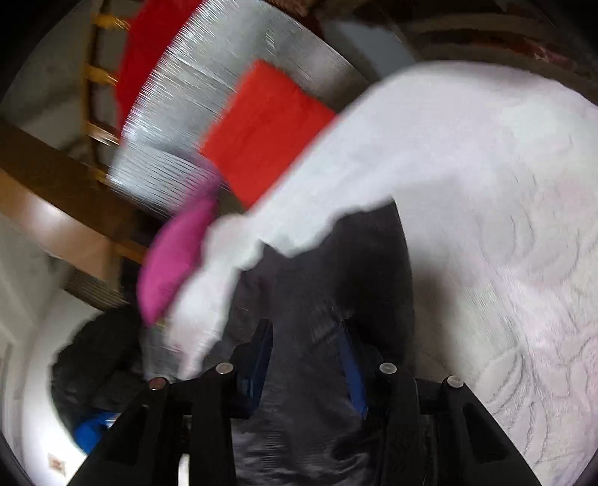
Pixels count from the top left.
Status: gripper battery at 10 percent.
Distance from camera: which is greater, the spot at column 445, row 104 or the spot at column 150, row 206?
The spot at column 150, row 206.
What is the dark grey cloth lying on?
The white quilted bedspread
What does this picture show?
A tilted view from a gripper shows its black fingers around a dark cloth on a white quilted bed, with red, pink and silver items in the background.
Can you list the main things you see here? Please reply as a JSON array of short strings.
["white quilted bedspread", "dark grey cloth", "red square item", "pink cushion", "shiny silver surface", "black gripper fingers", "black bundle"]
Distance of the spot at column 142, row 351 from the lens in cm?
Around 65.0 cm.
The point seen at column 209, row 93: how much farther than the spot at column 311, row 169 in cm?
Around 14.1 cm.
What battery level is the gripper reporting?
The gripper's battery is at 10 percent.
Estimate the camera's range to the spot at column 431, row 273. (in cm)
Around 16.1 cm.
